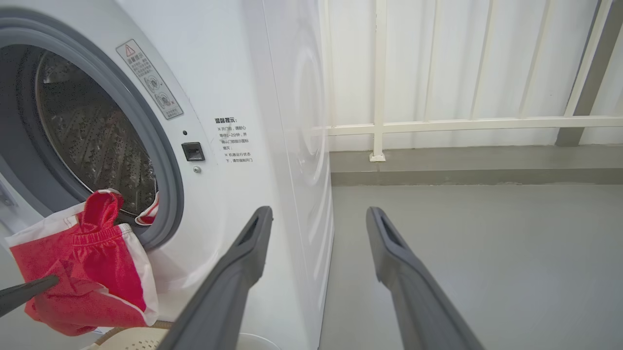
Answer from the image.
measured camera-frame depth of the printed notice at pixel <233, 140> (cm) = 24.1
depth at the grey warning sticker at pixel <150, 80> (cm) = 24.3
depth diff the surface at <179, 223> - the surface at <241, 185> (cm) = 7.9
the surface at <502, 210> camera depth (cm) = 87.5
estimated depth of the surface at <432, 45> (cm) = 97.9
